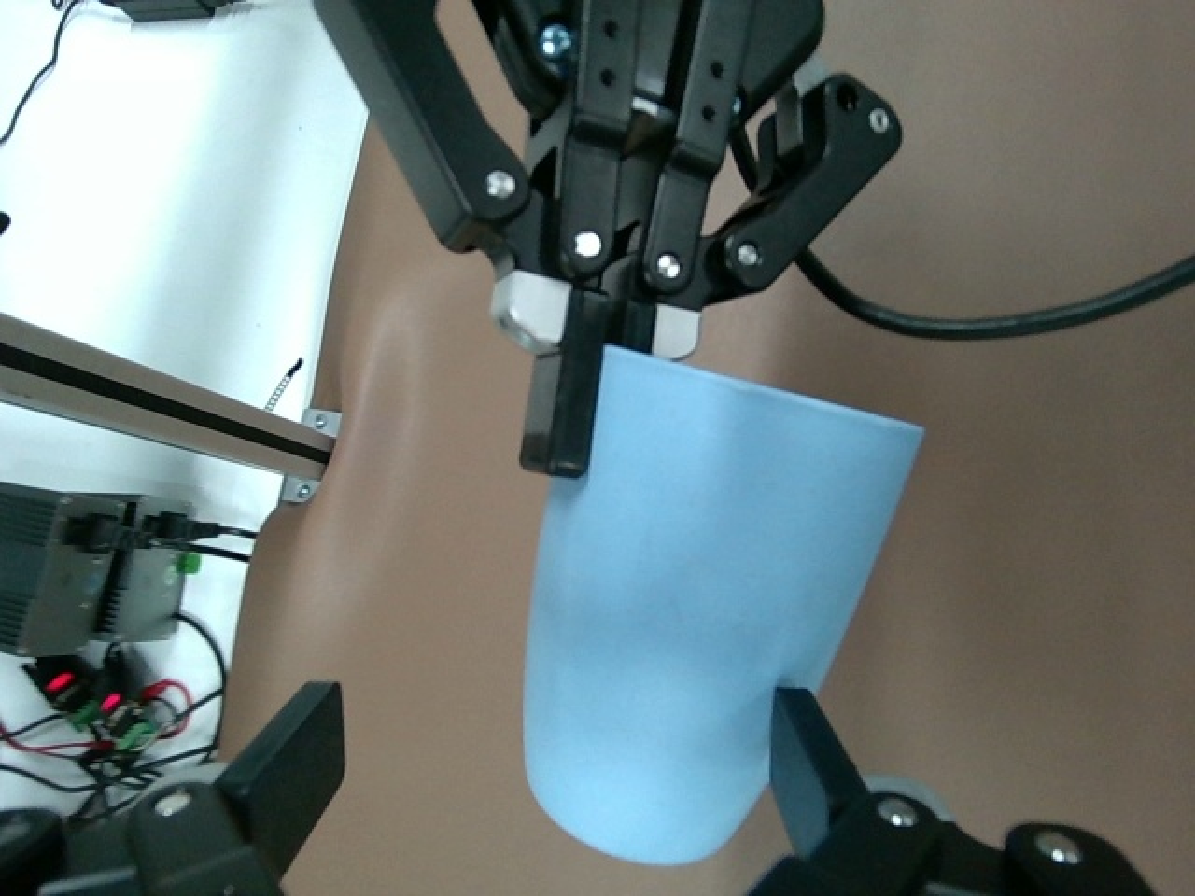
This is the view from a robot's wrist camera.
**Tell me if the light-blue cup near (706, 559) would slide into a 100 mm opening without touching the sides. Reply YES or NO.**
YES

